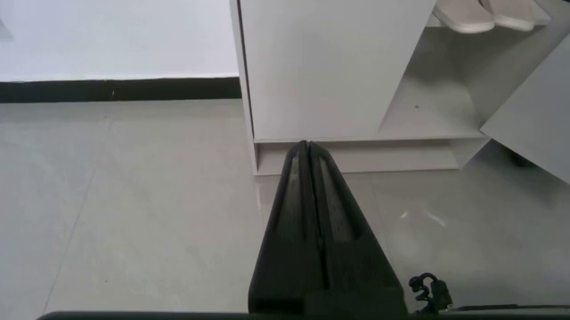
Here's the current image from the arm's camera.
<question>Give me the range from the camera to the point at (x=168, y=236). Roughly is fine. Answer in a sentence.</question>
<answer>I'd say 48 cm.</answer>
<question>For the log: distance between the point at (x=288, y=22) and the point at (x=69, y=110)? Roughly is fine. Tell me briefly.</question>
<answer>Close to 56 cm.</answer>
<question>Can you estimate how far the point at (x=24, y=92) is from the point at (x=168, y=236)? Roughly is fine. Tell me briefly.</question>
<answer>Estimated: 45 cm.</answer>
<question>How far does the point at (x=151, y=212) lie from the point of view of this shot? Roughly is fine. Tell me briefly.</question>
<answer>Roughly 50 cm from the viewpoint.</answer>
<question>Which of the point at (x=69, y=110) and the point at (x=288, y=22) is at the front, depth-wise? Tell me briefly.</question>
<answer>the point at (x=288, y=22)</answer>
